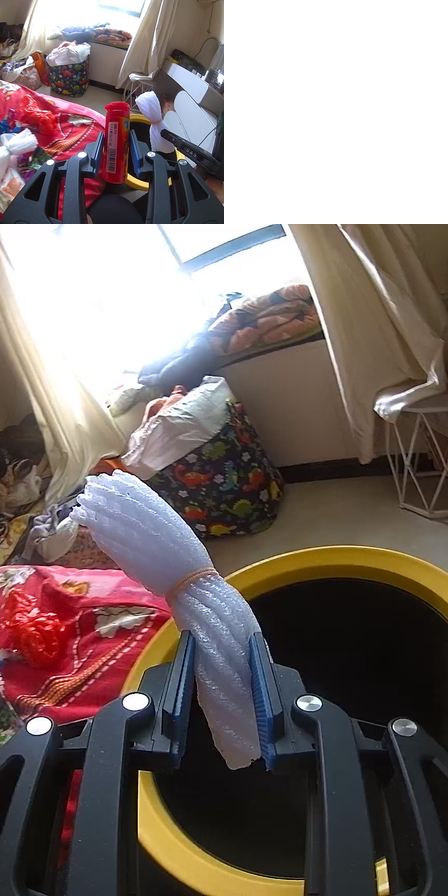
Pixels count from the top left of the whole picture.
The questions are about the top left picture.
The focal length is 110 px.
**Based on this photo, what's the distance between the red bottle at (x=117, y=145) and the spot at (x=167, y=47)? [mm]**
1463 mm.

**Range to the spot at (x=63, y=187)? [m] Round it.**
0.15 m.

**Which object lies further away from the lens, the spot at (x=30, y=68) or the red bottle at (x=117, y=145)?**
The spot at (x=30, y=68).

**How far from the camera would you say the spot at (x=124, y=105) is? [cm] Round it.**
12 cm.

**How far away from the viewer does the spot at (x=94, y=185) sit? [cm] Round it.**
20 cm.

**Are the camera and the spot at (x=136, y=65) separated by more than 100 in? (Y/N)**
N.

